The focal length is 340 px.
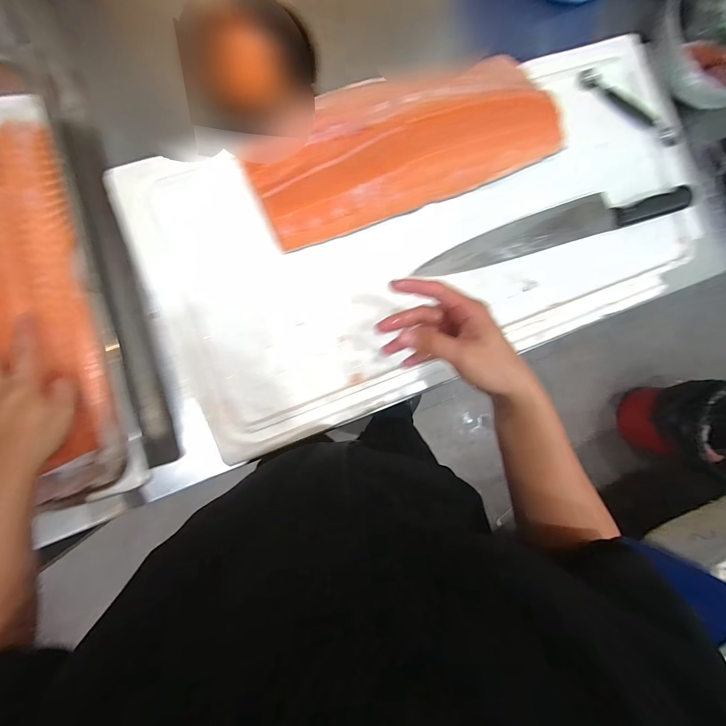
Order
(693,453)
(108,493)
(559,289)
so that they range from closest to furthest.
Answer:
1. (108,493)
2. (559,289)
3. (693,453)

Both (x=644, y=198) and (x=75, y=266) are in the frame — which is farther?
(x=644, y=198)

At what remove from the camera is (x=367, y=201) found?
425 millimetres

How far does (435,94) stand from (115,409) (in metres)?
0.556

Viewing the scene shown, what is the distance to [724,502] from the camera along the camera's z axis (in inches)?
36.87

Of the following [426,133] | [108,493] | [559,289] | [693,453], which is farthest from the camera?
[693,453]

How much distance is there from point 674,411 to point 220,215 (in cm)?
166.0

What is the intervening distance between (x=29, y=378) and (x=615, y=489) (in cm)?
195.6

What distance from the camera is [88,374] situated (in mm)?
396

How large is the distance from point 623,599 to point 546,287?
1.241 feet

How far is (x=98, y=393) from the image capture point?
40.1 centimetres

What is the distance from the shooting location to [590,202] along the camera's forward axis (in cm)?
48.2

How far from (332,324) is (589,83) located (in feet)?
1.718

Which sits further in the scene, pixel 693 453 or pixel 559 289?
pixel 693 453

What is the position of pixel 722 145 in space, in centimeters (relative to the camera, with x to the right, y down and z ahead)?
(62.5, -37.9, 59.3)

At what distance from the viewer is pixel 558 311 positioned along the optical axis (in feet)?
1.605

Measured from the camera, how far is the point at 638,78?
51.7cm

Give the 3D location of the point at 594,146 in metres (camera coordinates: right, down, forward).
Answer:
(0.341, -0.318, 0.502)

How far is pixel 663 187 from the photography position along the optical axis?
1.697ft

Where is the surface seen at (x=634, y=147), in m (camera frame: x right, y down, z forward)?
(0.399, -0.318, 0.502)

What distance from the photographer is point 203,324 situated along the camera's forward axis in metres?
0.416

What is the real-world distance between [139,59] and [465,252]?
0.593 metres

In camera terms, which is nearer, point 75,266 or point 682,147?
point 75,266
